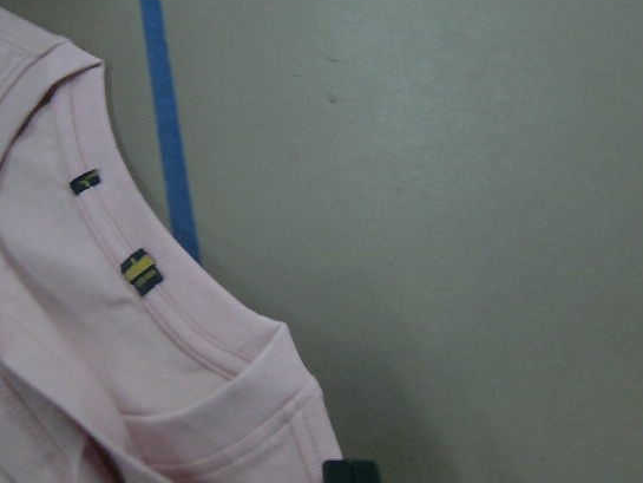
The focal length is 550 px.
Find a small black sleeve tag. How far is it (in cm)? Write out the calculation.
Pixel: (83, 182)
Edge pixels: (72, 188), (98, 174)
Size in the image = sqrt((98 - 72)^2 + (188 - 174)^2) = 30 px
Real size ≈ 1.2 cm
Depth = focal length * real size / size in the image = 550 * 1.2 / 30 = 22.0 cm
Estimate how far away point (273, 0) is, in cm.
26.5
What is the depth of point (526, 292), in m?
0.211
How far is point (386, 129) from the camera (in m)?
0.238
